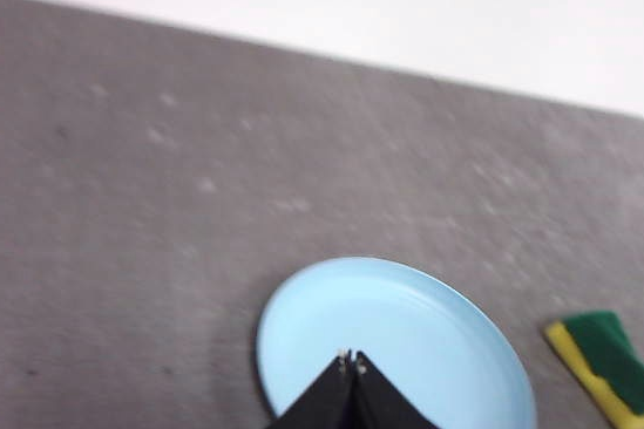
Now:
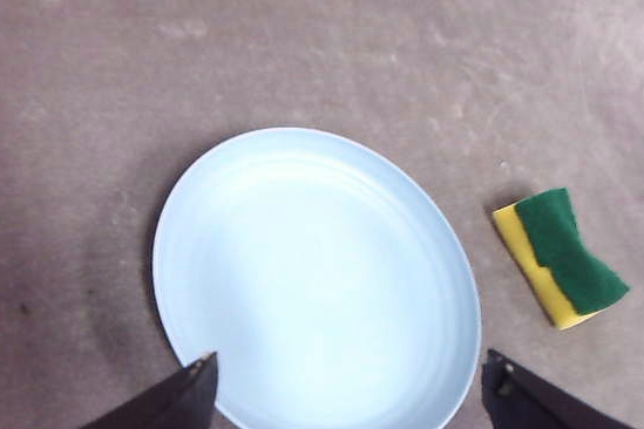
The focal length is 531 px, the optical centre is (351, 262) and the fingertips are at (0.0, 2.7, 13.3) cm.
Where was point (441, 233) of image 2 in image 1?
[494, 340]
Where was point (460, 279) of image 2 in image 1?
[514, 380]
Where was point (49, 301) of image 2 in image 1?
[185, 368]
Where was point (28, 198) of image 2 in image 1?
[178, 302]
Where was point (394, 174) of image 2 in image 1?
[451, 293]
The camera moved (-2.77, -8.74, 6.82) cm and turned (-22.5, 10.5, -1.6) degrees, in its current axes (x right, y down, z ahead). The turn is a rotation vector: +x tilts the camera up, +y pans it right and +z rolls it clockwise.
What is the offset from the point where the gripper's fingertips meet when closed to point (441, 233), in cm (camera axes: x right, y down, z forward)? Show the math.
In image 1: (494, 340)
Lens distortion: small
With the camera's turn undone = (494, 340) rotated by (22.5, -10.5, 1.6) degrees = (395, 131)
Disparity in y = 131 - 233 = -102 px
Pixels from centre = 131 - 262 = -131 px
Depth = (focal length * move down - pixels from centre * move ahead) / disparity = (531 * (-8.74) - (-131) * 6.82) / (-102) = (-4640.94 - (-893.42)) / (-102) = -3747.52 / (-102) = 36.7 cm
Right of the camera = (x - centre x) * depth / focal length = (441 - 351) * 36.7 / 531 = 6.2 cm
Down from the camera = (y - centre y) * depth / focal length = (233 - 262) * 36.7 / 531 = -2.0 cm
Offset = (right, down, depth) - fingertips = (6.2, -2.0, 36.7) - (0.0, 2.7, 13.3) = (6.2, -4.7, 23.4) cm
Would the fingertips close on that exact spot? no
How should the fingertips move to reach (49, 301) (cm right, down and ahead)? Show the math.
In image 1: (185, 368)
Lens distortion: small
With the camera's turn undone = (185, 368) rotated by (22.5, -10.5, 1.6) degrees = (69, 150)
Disparity in y = 150 - 301 = -151 px
Pixels from centre = 150 - 262 = -112 px
Depth = (focal length * move down - pixels from centre * move ahead) / disparity = (531 * (-8.74) - (-112) * 6.82) / (-151) = (-4640.94 - (-763.84)) / (-151) = -3877.1 / (-151) = 25.7 cm
Right of the camera = (x - centre x) * depth / focal length = (49 - 351) * 25.7 / 531 = -14.6 cm
Down from the camera = (y - centre y) * depth / focal length = (301 - 262) * 25.7 / 531 = 1.9 cm
Offset = (right, down, depth) - fingertips = (-14.6, 1.9, 25.7) - (0.0, 2.7, 13.3) = (-14.6, -0.8, 12.4) cm
Would the fingertips close on that exact spot? no
